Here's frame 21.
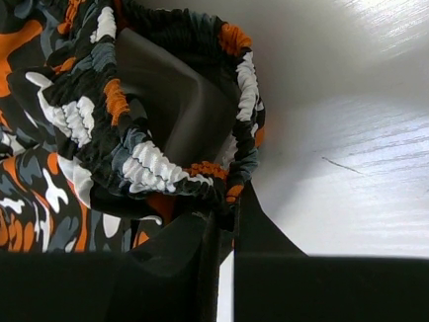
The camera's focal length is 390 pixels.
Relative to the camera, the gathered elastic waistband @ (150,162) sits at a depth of 11.7cm.
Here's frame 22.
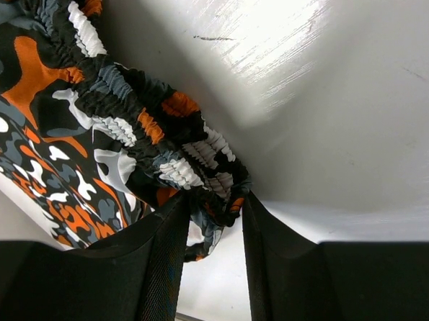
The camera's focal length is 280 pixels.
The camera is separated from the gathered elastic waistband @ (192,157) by 12.0cm.
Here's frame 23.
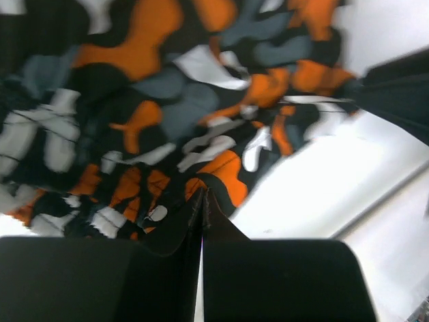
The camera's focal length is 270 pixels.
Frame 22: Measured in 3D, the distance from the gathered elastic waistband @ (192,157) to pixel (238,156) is 2.5cm.
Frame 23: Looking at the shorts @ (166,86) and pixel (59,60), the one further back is the shorts @ (166,86).
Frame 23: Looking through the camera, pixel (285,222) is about 29.9cm away.
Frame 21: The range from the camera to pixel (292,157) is 17.9cm.
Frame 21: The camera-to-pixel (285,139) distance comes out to 17.6cm.
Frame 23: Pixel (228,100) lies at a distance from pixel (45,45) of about 10.4cm.
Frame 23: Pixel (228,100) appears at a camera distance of 17.7cm.
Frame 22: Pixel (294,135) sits 10.9cm from the camera.
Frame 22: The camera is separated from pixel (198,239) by 16.3cm.
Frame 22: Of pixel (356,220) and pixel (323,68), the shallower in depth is pixel (323,68).
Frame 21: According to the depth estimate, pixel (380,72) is 13.2cm from the camera.
